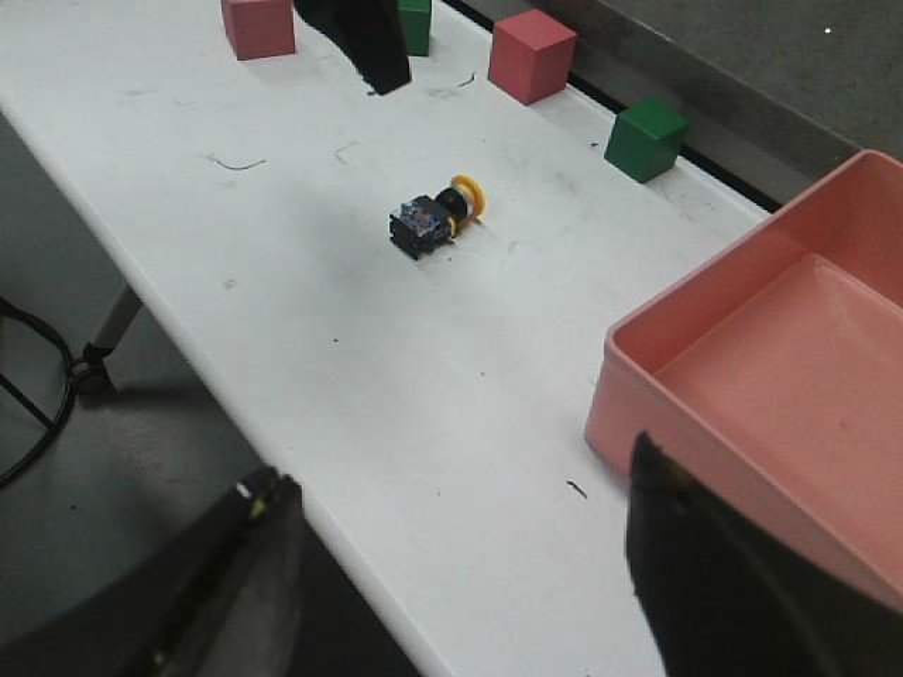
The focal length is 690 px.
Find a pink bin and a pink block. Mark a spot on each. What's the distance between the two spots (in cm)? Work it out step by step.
Pink bin: pixel (759, 370), depth ~ 51.0 cm
Pink block: pixel (534, 45), depth ~ 66.9 cm
Difference across the image ~ 33.3 cm
Depth difference = 66.9 - 51.0 = 15.9 cm
Total distance = sqrt(difference across the image**2 + depth difference**2) = sqrt(33.3**2 + 15.9**2) = 36.9 cm
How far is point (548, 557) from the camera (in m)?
0.414
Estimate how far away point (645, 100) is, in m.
0.644
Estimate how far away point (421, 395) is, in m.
0.477
